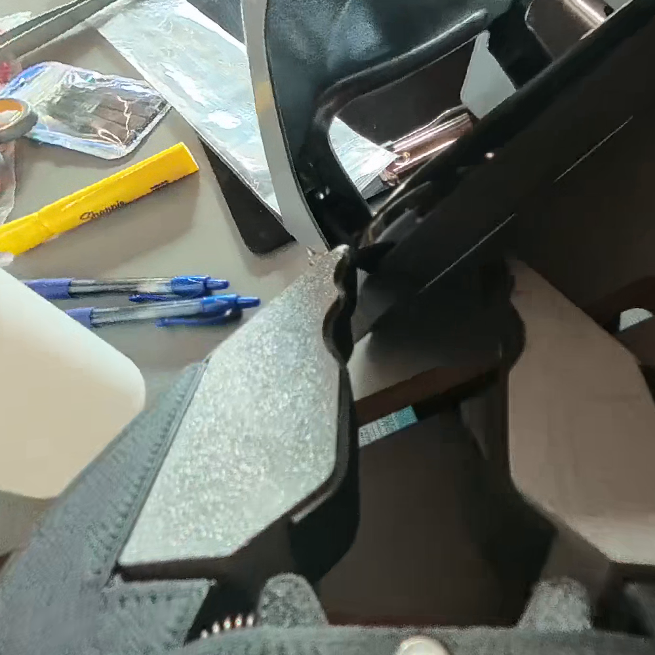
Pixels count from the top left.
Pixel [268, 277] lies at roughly 299 millimeters from the camera.
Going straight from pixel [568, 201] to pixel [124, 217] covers 265 millimeters.
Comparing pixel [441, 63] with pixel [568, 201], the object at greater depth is pixel [441, 63].
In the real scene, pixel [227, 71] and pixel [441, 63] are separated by 154 millimeters, point to point.
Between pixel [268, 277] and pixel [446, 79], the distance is 178 millimeters.
